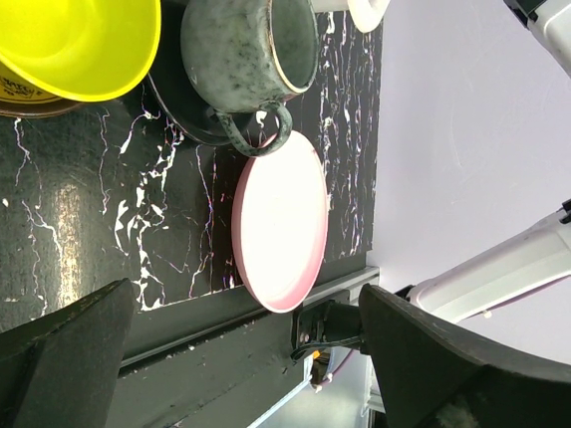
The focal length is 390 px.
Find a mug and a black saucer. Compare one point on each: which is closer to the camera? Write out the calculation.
Mug: pixel (248, 50), depth ≈ 25.3 cm
Black saucer: pixel (182, 104), depth ≈ 29.7 cm
Comparison: 25.3 < 29.7
Closer: mug
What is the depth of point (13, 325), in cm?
21.7
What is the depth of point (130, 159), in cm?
27.6
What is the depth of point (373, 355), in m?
0.136
